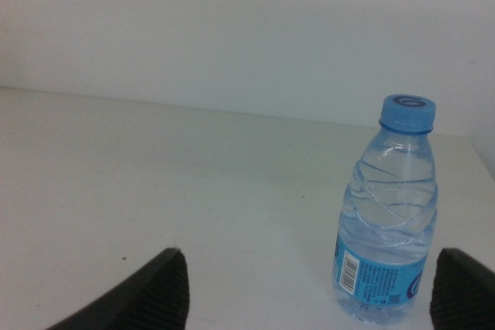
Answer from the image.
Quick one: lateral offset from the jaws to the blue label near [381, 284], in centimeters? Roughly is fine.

Right: 5 cm.

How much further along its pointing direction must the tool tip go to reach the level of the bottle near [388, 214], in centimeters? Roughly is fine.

Roughly 13 cm.

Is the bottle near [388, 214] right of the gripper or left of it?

Right.

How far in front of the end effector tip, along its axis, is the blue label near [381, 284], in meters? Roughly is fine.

Roughly 0.13 m.

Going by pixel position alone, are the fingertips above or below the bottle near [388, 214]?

Below.

